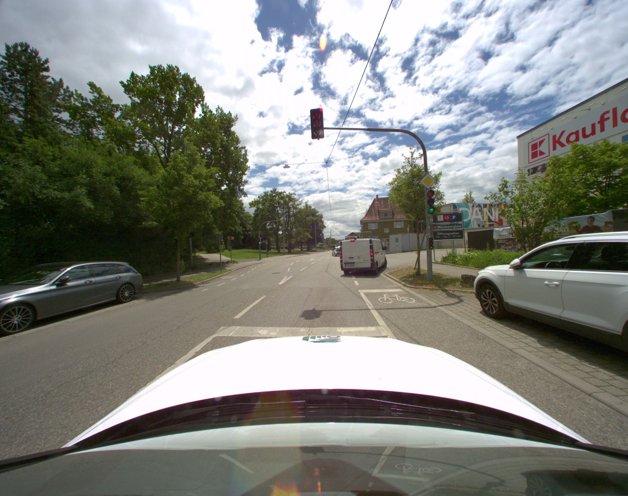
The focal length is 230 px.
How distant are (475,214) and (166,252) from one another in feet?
205

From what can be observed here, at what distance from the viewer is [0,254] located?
7975mm

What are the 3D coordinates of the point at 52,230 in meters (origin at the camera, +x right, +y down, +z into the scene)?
(-11.24, -0.65, 9.94)

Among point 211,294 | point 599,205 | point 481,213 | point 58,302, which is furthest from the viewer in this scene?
point 481,213

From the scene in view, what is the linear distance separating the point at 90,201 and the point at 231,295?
7.93 metres

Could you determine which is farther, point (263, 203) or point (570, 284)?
point (263, 203)

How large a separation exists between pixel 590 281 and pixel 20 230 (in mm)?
15538

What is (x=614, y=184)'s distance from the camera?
13.0m

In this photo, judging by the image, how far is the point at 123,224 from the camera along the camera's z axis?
11659mm

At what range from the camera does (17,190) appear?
892 centimetres

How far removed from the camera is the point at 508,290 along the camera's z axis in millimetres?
4185

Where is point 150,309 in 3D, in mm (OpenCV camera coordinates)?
(-4829, 1783, 6766)

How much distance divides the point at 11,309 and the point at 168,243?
9701 mm

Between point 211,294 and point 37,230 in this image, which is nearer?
point 211,294

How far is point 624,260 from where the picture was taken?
2.64 metres

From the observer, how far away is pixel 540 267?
11.9ft

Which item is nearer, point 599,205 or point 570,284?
point 570,284

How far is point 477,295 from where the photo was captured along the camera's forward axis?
17.0 ft

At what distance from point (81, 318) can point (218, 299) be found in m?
3.35

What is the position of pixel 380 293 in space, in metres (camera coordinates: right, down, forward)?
(2.02, 1.49, 7.60)

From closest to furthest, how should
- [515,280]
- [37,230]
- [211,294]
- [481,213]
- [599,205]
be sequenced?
1. [515,280]
2. [211,294]
3. [37,230]
4. [599,205]
5. [481,213]

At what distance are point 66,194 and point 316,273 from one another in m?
11.4

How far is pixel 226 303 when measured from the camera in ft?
22.3
